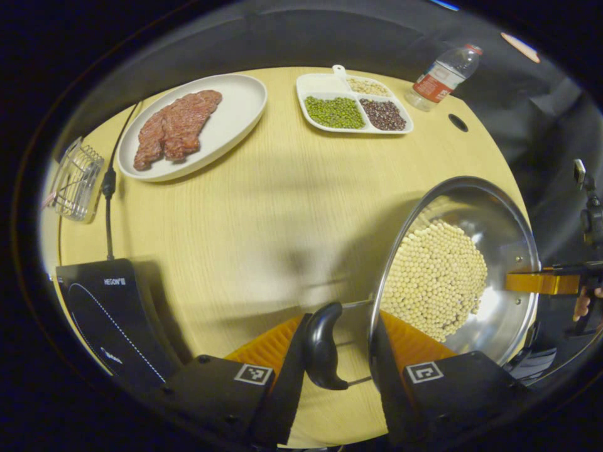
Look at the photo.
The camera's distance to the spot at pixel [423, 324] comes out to 6.6 inches.
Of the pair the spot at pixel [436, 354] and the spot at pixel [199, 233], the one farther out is the spot at pixel [199, 233].
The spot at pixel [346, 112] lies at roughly 8.6 inches from the camera.
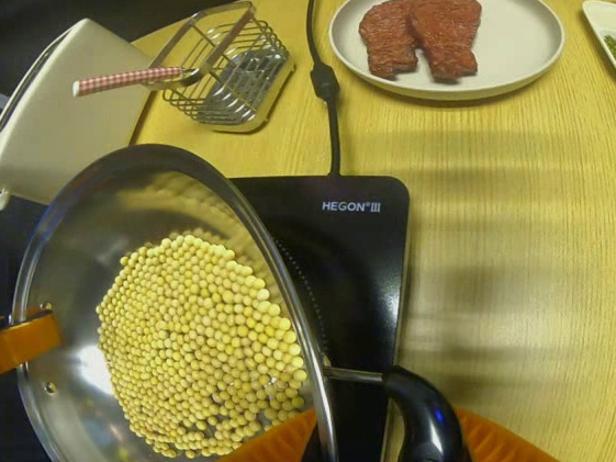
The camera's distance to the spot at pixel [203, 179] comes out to 5.5 inches.
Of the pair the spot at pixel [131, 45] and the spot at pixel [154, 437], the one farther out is the spot at pixel [131, 45].
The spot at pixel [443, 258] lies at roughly 8.7 inches from the camera.
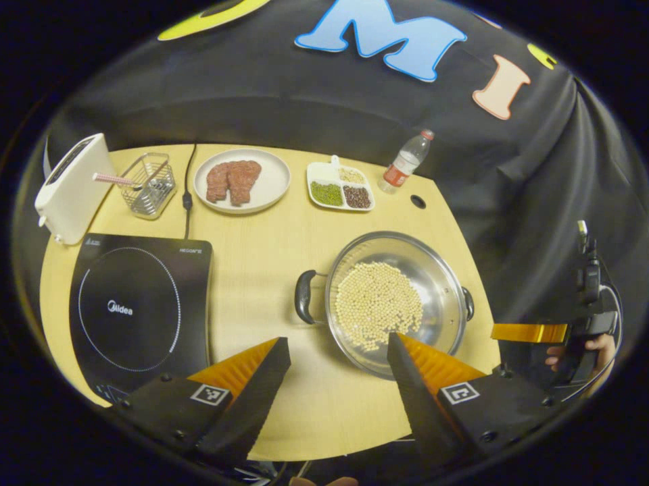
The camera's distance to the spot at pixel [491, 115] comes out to 15.2 inches.
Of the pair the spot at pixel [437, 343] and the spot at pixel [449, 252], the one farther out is the spot at pixel [449, 252].
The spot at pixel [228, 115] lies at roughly 16.2 inches from the camera.
